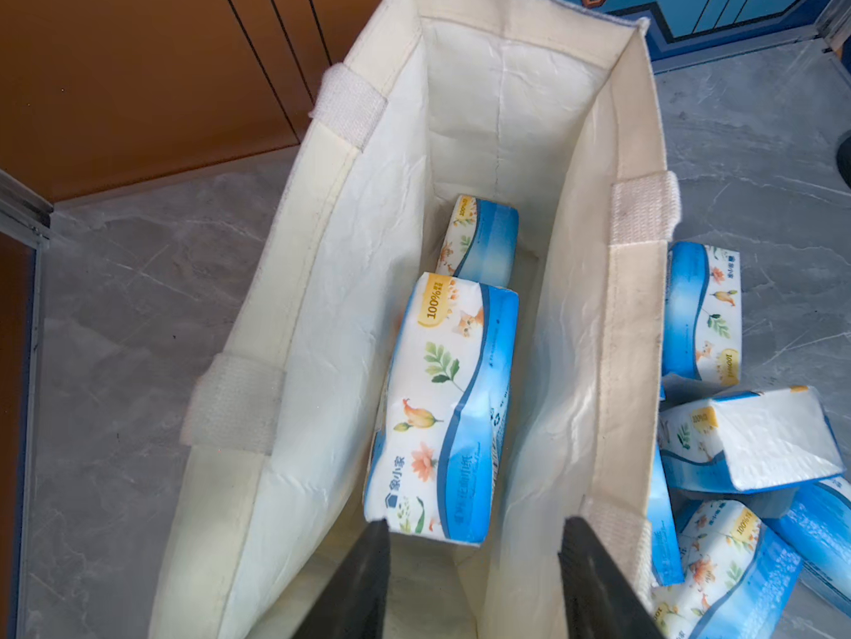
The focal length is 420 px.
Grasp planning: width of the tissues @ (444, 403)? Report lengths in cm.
6.8cm

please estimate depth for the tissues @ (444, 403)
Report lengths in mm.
231mm

